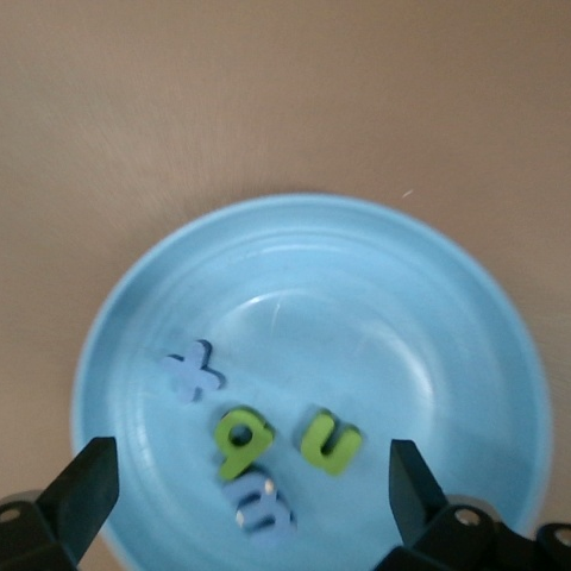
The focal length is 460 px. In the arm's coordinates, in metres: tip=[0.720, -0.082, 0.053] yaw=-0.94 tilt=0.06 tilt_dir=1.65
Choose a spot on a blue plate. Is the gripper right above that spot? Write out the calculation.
Blue plate: at (397, 309)
Where the gripper would land: (265, 422)
Gap right in the image ≈ 0.060 m
Gap up in the image ≈ 0.050 m
Image right, in the arm's axes = (cos(yaw), sin(yaw)) = (cos(-0.94), sin(-0.94)) = (0.590, -0.808)
Image up, in the arm's axes = (-sin(yaw), cos(yaw)) = (0.808, 0.590)
Move = gap right × image right + gap up × image up = 0.060 × (0.590, -0.808) + 0.050 × (0.808, 0.590) = (0.076, -0.019) m
Goal = tip + move = (0.720, -0.082) + (0.076, -0.019) = (0.796, -0.101) m
Distance to move = √(0.076² + (-0.019)²) = 0.078 m
Lined up (within 0.02 m)? 0.078 ≥ 0.02, so no
